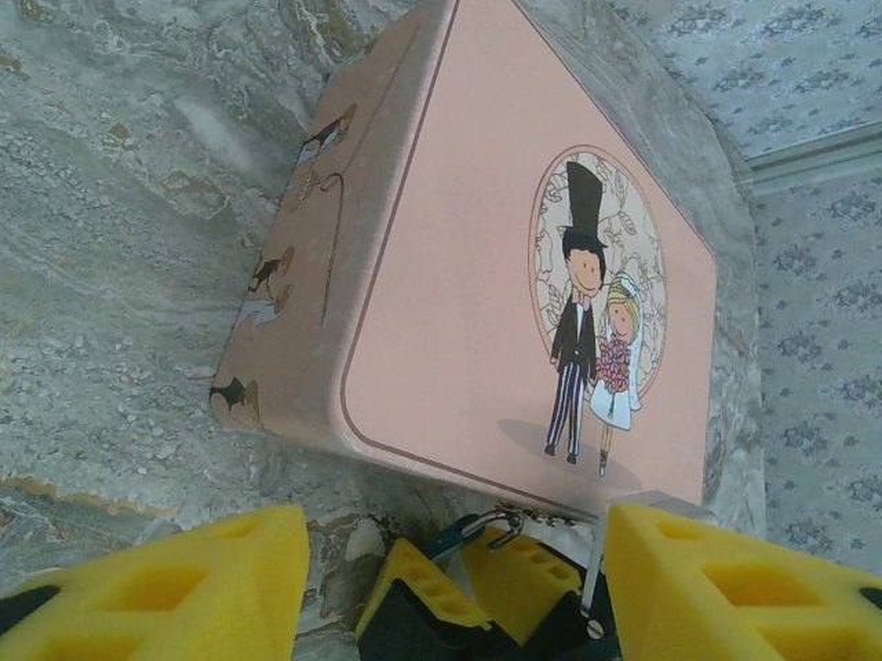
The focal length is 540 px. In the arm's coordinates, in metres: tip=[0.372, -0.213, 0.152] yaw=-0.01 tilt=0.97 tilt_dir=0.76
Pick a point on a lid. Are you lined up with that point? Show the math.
Lid: pixel (467, 247)
Going straight down, the gripper lands at: (175, 477)
Offset right in the picture: about 0.054 m
Offset up in the picture: about 0.075 m
Picture right, in the arm's axes = (cos(yaw), sin(yaw)) = (cos(-0.01), sin(-0.01)) = (1.000, -0.010)
Picture up, in the arm's axes = (-sin(yaw), cos(yaw)) = (0.010, 1.000)
Move = offset right * picture right + offset up * picture up = 0.054 * (1.000, -0.010) + 0.075 * (0.010, 1.000) = (0.055, 0.074) m
Goal = tip + move = (0.372, -0.213) + (0.055, 0.074) = (0.427, -0.139) m
Distance to move = sqrt(0.055^2 + 0.074^2) = 0.092 m
Lined up (within 0.02 m)? 0.092 >= 0.02, so no
